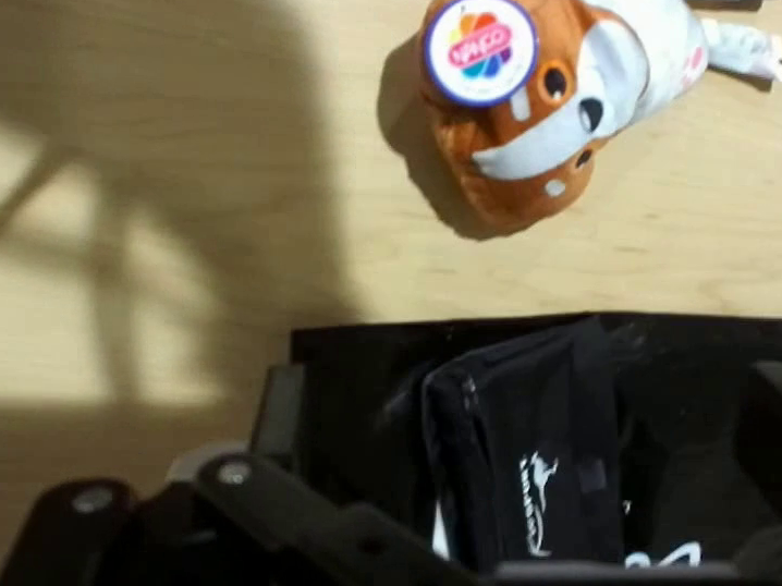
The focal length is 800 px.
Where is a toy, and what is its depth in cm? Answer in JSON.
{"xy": [624, 56], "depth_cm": 29.3}
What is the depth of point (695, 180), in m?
0.40
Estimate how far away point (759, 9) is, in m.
0.38
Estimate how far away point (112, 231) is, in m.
0.31
